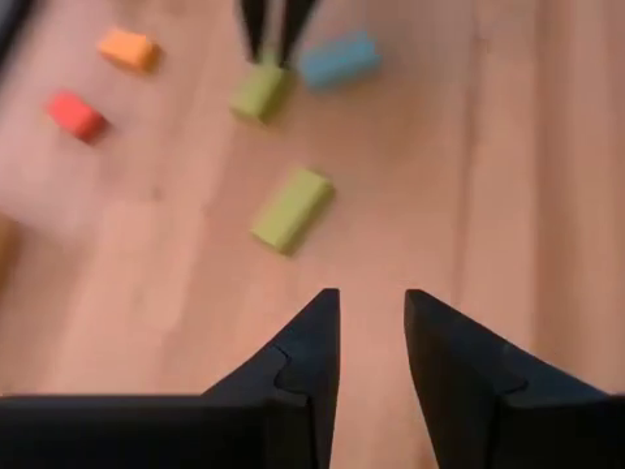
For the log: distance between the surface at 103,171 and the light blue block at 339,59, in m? Around 0.227 meters, point to point.
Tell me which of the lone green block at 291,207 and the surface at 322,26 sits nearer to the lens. The lone green block at 291,207 is in front.
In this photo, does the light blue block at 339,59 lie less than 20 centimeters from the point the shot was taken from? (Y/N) N.
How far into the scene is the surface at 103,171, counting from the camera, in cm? Depth: 38.0 centimeters.
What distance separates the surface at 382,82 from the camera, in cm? 34.0 centimeters.
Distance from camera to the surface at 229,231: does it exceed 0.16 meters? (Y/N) Y.
